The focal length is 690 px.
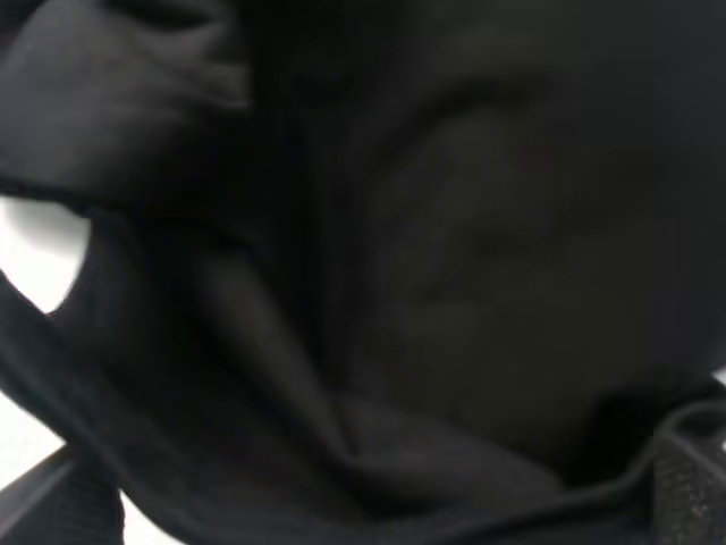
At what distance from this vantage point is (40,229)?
8.62 inches

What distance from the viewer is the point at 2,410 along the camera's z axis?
8.70 inches
